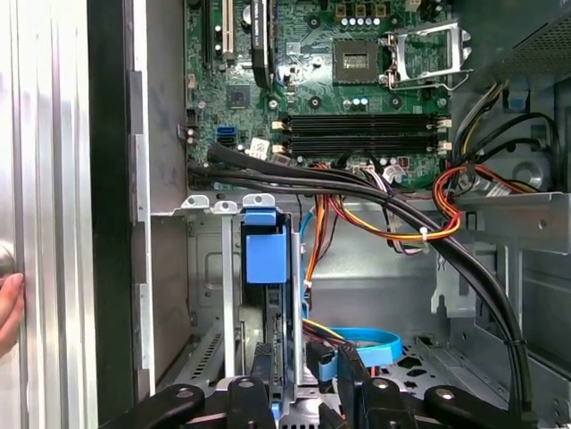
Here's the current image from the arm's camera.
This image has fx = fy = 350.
* **farther object (pixel (445, 70) | the disk located at (265, 255)):** pixel (445, 70)
* **pixel (236, 300) depth:** 19.9 cm
* **depth of pixel (382, 220):** 34.7 cm
* **closer to camera (pixel (519, 209) vs pixel (122, 176)):** pixel (122, 176)
* **Euclidean distance the disk located at (265, 255) to pixel (236, 300):** 3.3 cm
* **pixel (493, 46) depth from viewpoint:** 26.9 cm
* **pixel (493, 46) to pixel (122, 176) straight line:** 28.3 cm
* **pixel (316, 292) camera depth:** 34.7 cm
